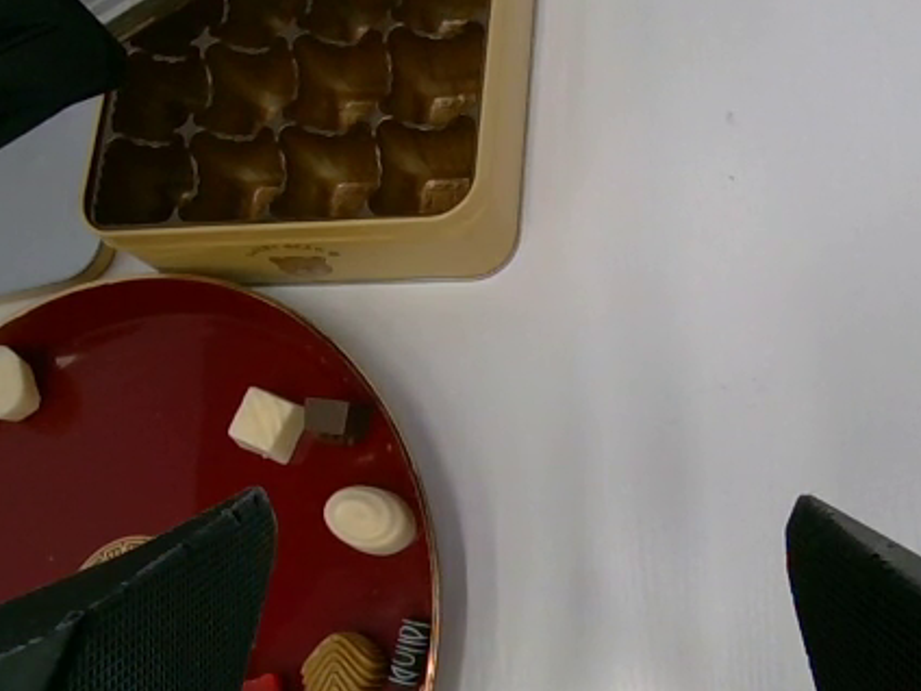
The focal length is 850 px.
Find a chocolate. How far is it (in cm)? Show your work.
Position in the image: (368, 518)
Opposite edges: (363, 552), (378, 489)
Size in pixels = √((378 - 363)² + (552 - 489)²) = 65 px
True size ≈ 2.6 cm
Depth = focal length · true size / size in pixels = 850 · 2.6 / 65 = 34.0 cm
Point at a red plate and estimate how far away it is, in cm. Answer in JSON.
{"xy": [107, 437], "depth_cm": 39.4}
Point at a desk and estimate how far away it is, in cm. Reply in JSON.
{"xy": [822, 218], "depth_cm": 34.7}
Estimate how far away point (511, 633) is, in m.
0.34
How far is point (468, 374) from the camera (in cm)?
36.5
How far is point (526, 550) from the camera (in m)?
0.34
